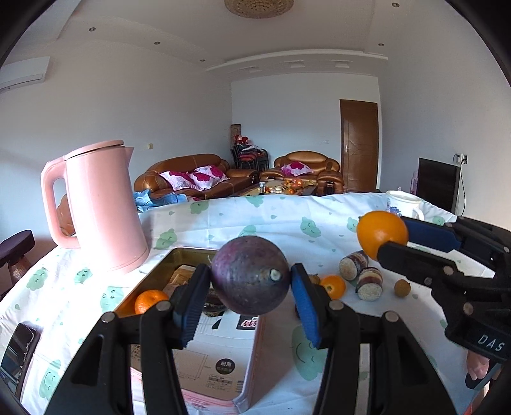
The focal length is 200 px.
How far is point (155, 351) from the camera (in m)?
0.049
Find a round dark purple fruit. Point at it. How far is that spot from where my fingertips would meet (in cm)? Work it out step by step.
Where the fingertips would meet: at (249, 269), depth ≈ 13.1 cm
Round dark purple fruit: at (251, 275), depth ≈ 9.9 cm
Forward = object depth − fingertip depth = 9.9 − 13.1 = -3.2 cm
Right of the fingertips ≈ 0.1 cm
Down from the fingertips ≈ -0.5 cm
Distance = √(forward² + right² + down²) = √((-3.2)² + 0.1² + (-0.5)²) = 3.2 cm
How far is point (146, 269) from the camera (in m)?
0.304
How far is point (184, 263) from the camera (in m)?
0.298
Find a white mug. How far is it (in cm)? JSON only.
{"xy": [401, 203], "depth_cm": 34.2}
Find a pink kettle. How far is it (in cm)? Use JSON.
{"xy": [110, 238], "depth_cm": 26.7}
